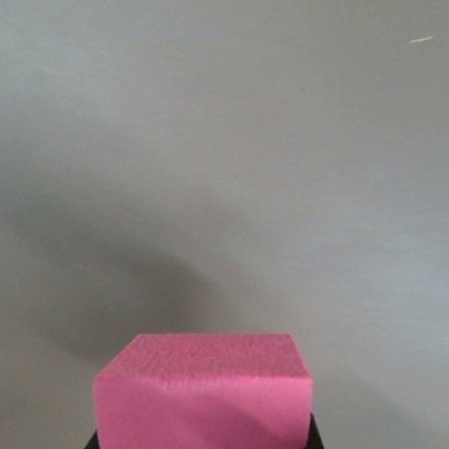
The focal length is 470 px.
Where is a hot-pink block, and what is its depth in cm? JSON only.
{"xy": [203, 413], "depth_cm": 12.5}
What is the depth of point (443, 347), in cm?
27.7
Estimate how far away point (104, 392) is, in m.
0.125
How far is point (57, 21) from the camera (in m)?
0.277
